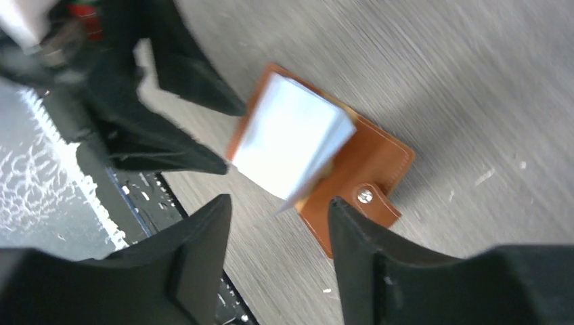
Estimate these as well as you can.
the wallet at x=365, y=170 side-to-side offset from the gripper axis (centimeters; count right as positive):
+7.0
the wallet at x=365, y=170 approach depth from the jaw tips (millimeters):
67
